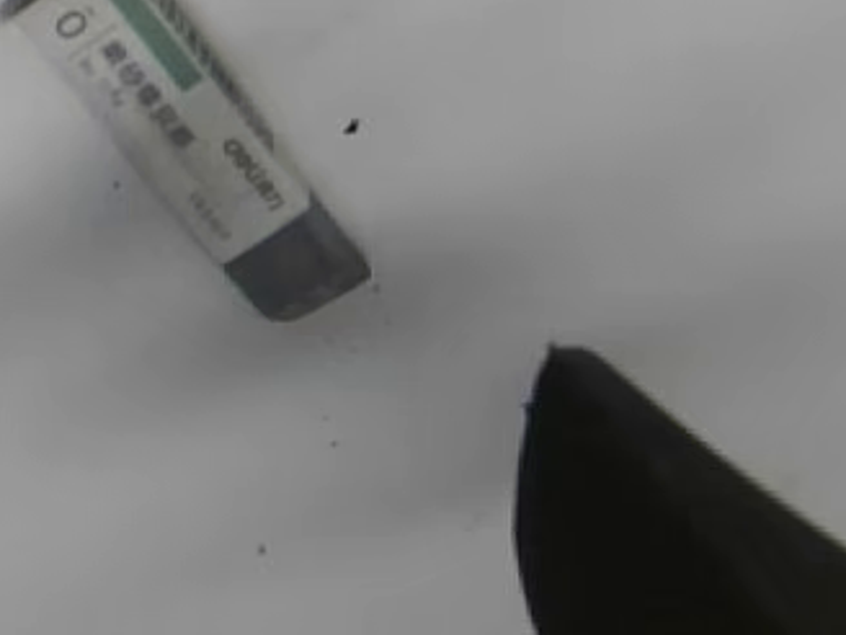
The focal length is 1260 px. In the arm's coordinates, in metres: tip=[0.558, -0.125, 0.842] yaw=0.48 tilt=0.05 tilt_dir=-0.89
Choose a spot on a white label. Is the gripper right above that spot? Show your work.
White label: pixel (96, 24)
Spot straight below the gripper: (211, 153)
Error right in the image ≈ -0.016 m
Error up in the image ≈ 0.019 m
Image right, in the arm's axes = (cos(yaw), sin(yaw)) = (cos(0.48), sin(0.48)) = (0.887, 0.462)
Image up, in the arm's axes = (-sin(yaw), cos(yaw)) = (-0.462, 0.887)
Move = error right × image right + error up × image up = -0.016 × (0.887, 0.462) + 0.019 × (-0.462, 0.887) = (-0.023, 0.009) m
Target = tip + move = (0.558, -0.125) + (-0.023, 0.009) = (0.535, -0.116) m
Distance to move = √((-0.023)² + 0.009²) = 0.025 m
Lined up (within 0.02 m)? 0.025 ≥ 0.02, so no
